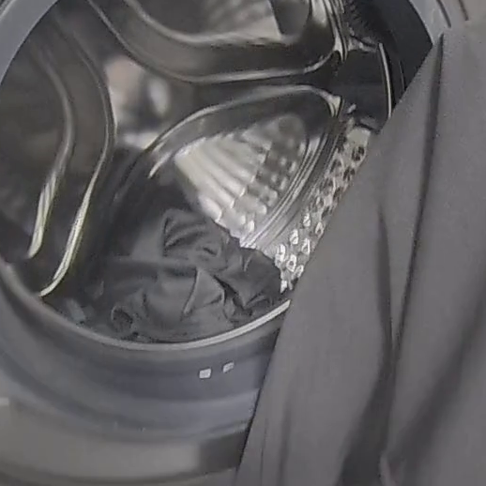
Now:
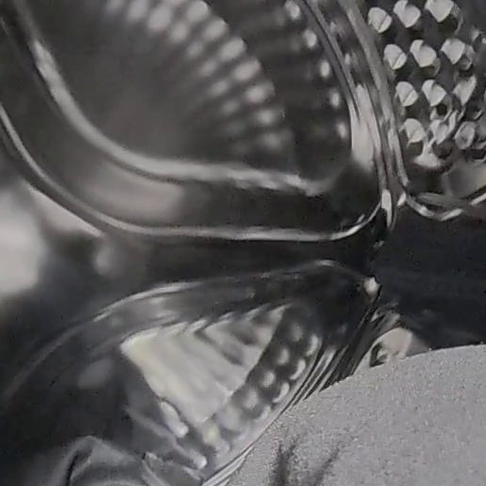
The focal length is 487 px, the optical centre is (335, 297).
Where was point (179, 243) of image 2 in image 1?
[212, 85]
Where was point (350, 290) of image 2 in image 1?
[321, 104]
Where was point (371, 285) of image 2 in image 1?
[334, 100]
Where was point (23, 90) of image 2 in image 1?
[121, 5]
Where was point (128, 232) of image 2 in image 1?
[182, 80]
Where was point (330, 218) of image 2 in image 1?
[302, 59]
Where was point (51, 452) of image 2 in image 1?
[151, 221]
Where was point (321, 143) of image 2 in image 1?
[290, 11]
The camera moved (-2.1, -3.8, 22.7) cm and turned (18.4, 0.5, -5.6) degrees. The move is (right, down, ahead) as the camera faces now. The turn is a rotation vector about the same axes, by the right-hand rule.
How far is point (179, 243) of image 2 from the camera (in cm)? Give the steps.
Match in image 1: (212, 85)
Lens distortion: too large to triangulate
Depth by eye ~ 29.0 cm
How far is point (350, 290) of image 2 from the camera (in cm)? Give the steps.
Match in image 1: (321, 104)
Lens distortion: too large to triangulate
Depth by eye ~ 39.6 cm
